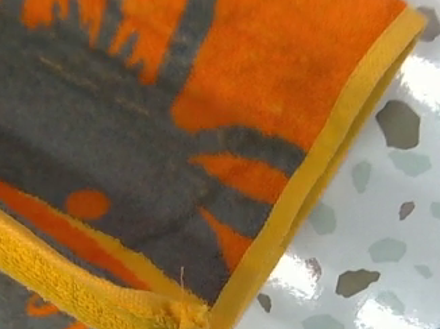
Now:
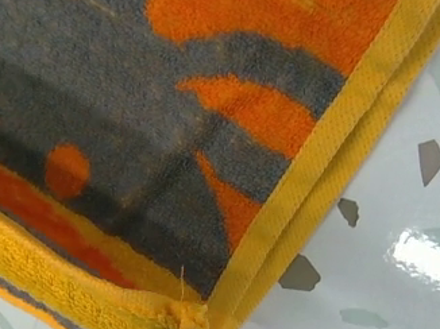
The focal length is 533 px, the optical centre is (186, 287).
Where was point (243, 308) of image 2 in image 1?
out of view
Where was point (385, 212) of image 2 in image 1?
[288, 303]
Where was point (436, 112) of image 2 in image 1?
[314, 240]
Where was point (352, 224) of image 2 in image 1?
[268, 310]
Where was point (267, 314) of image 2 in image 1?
out of view
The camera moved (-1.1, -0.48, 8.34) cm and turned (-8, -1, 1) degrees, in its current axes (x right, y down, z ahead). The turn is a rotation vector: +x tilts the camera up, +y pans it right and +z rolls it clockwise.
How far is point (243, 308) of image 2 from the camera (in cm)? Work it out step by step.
Same point in image 1: out of view, so can't triangulate
Depth by eye ≈ 20.1 cm
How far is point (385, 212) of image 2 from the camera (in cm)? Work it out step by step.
Same point in image 1: (288, 303)
Lens distortion: small
With the camera's turn undone = (288, 303) rotated by (8, 1, -1) degrees = (298, 226)
Disparity in x = 298 − 385 = -87 px
Pixels from centre = 298 − 186 = 112 px
Depth = (focal length × move right − pixels from centre × move ahead) / disparity = (533 × (-1.1) − 112 × 8.34) / (-87) = (-586.3 − 934.08) / (-87) = -1520.38 / (-87) = 17.5 cm
